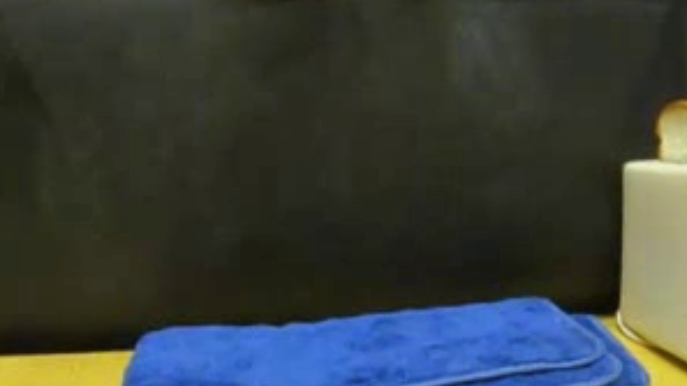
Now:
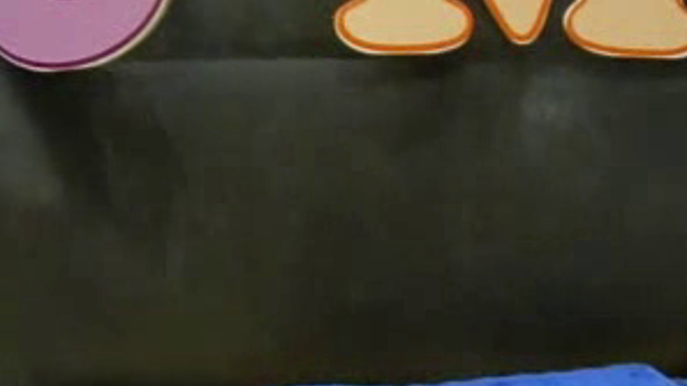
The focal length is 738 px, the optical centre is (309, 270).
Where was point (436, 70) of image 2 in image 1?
out of view
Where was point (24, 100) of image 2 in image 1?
out of view
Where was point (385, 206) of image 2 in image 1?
[256, 137]
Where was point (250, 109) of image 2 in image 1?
[113, 41]
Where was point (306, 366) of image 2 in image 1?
[187, 306]
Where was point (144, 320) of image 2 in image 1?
[16, 265]
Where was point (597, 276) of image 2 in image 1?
[490, 206]
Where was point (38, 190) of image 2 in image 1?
out of view
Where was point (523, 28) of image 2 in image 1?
out of view
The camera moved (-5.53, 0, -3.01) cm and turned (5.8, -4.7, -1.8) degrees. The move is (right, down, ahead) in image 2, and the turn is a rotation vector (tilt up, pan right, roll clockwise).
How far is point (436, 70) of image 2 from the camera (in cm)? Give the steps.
Match in image 1: out of view, so can't triangulate
Depth ≈ 60.2 cm
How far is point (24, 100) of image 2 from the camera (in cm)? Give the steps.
Match in image 1: out of view, so can't triangulate
Depth ≈ 62.1 cm
